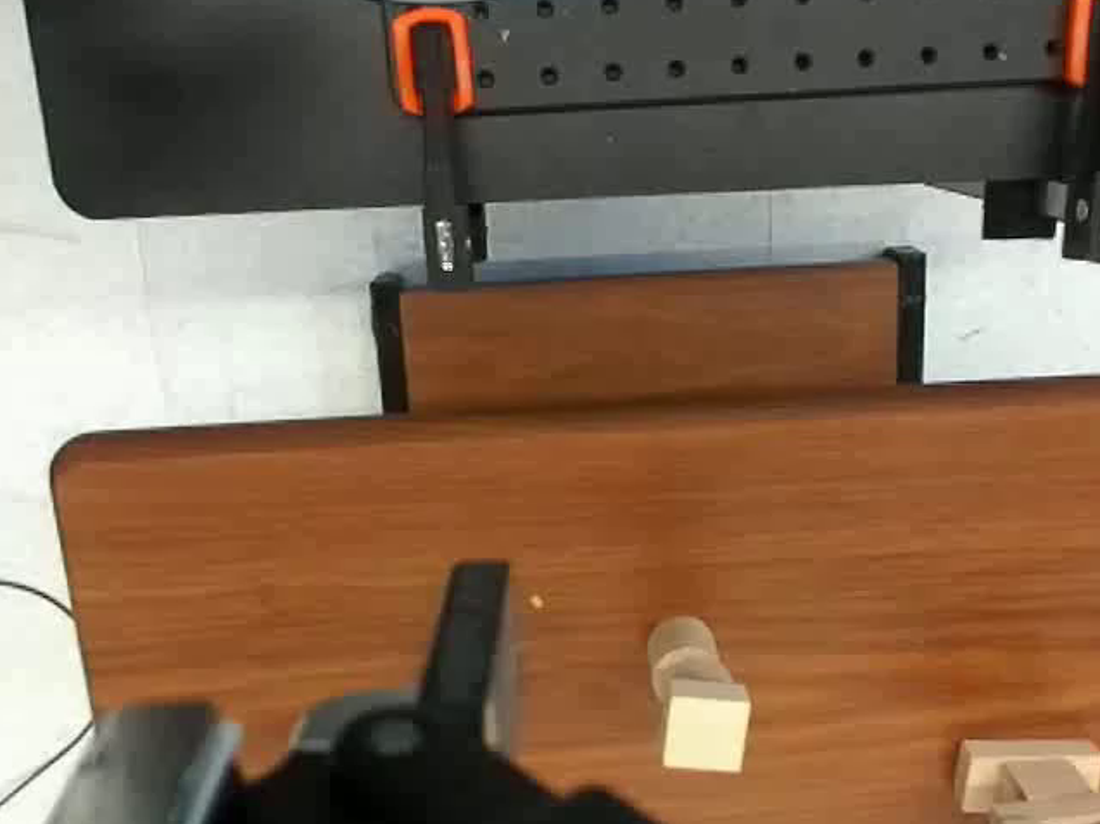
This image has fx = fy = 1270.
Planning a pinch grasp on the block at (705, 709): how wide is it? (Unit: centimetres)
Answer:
3.2
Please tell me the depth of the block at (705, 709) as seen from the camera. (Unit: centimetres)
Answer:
47.2
